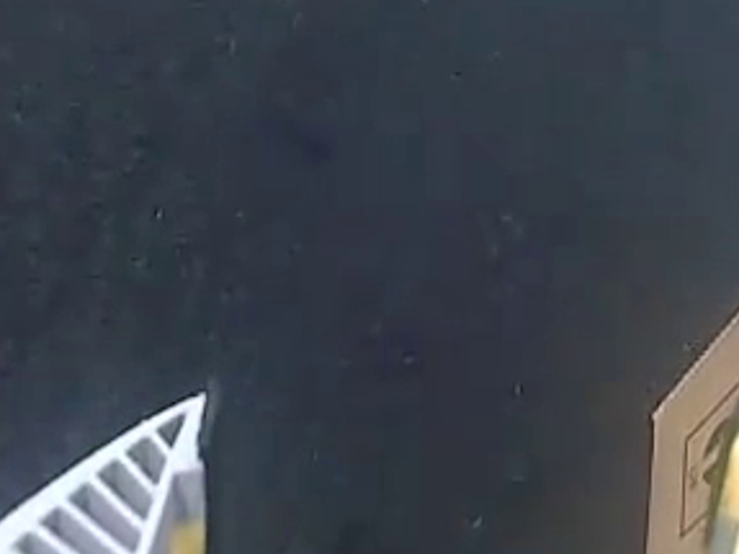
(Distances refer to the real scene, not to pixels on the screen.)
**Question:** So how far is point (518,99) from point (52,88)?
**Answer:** About 122 mm

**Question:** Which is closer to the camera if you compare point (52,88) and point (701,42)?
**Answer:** Point (52,88)

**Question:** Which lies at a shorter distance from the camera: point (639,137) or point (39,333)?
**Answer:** Point (39,333)

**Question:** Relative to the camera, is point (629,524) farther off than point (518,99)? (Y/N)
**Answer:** N

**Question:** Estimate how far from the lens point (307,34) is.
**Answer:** About 304 mm

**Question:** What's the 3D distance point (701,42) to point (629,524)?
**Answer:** About 176 mm

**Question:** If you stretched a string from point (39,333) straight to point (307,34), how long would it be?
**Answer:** About 119 mm

